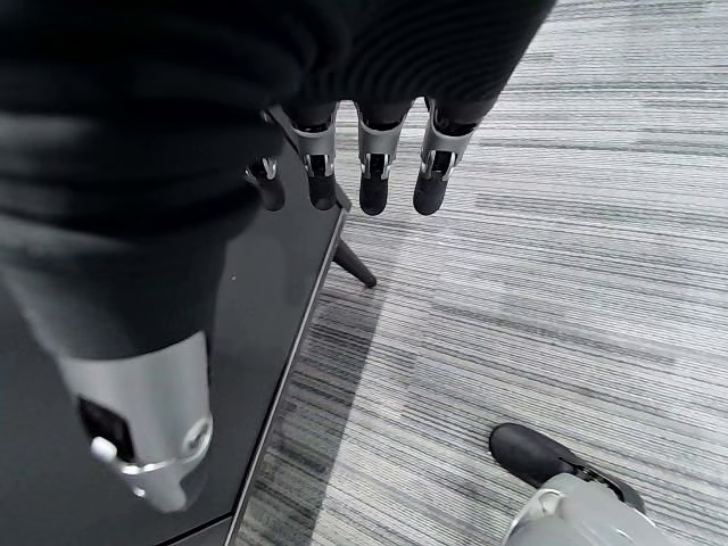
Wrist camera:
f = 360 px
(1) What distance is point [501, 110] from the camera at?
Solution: About 69.3 cm from the camera.
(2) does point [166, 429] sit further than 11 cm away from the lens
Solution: No.
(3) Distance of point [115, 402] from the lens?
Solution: Roughly 6.5 cm.
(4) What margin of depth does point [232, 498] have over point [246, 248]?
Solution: Roughly 5.9 cm farther from the camera.
